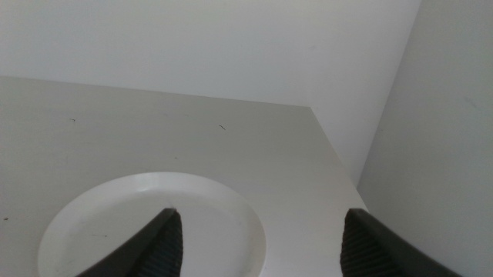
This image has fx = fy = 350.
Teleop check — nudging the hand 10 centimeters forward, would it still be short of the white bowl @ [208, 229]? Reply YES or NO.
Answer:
YES.
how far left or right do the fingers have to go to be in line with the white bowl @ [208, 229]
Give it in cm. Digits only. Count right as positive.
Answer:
-4.5
